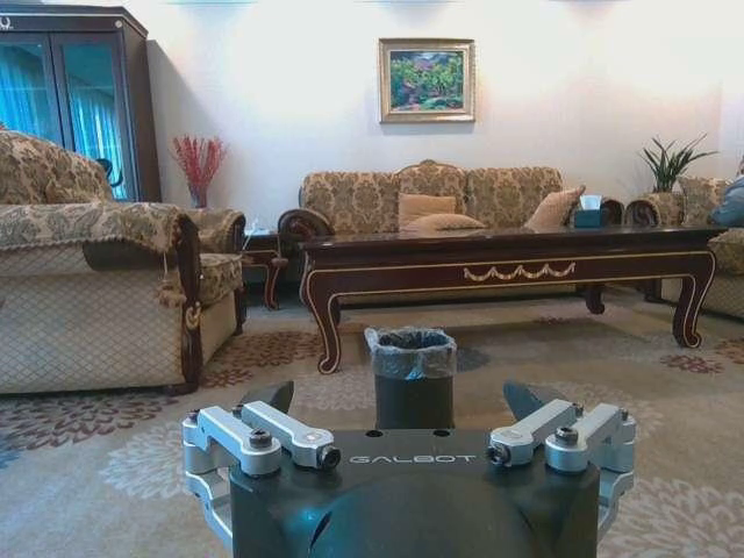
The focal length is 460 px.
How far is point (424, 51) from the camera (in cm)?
372.3
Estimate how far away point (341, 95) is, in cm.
373.4
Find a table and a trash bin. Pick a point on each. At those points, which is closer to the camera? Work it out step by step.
Table: pixel (512, 250), depth ≈ 180.1 cm
Trash bin: pixel (412, 371), depth ≈ 116.6 cm
Depths: 116.6 < 180.1
Answer: trash bin
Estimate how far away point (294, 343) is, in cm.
226.5
